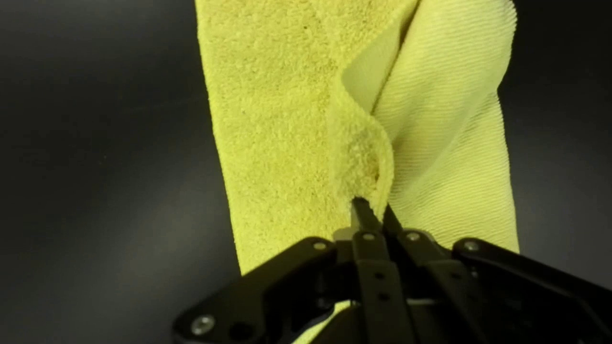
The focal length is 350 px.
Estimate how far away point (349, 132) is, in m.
0.155
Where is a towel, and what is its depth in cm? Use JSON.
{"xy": [354, 81], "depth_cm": 15.9}
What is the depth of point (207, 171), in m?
0.220
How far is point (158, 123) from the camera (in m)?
0.216
